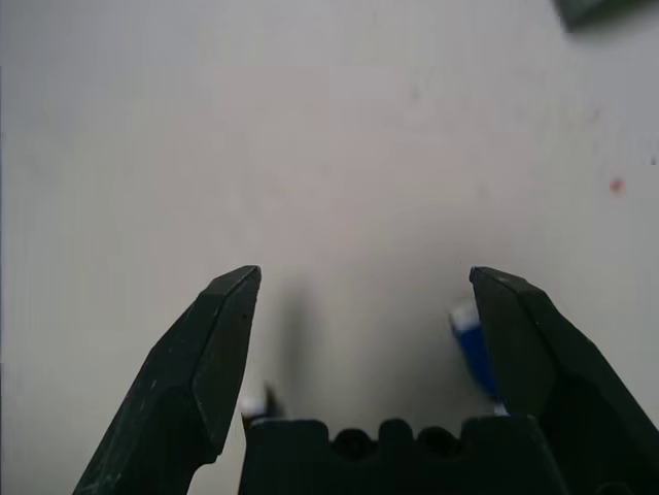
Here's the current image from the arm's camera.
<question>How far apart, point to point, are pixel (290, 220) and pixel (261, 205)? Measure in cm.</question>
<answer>1.3 centimetres.</answer>
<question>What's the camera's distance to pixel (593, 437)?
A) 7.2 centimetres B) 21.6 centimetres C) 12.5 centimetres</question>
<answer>A)</answer>
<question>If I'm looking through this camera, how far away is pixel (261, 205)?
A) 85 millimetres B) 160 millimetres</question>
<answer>B)</answer>
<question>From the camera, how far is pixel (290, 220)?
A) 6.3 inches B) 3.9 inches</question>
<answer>A)</answer>
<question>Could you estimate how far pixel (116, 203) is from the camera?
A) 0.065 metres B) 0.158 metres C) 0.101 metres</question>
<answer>B)</answer>
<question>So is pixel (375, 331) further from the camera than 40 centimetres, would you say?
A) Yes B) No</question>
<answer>B)</answer>
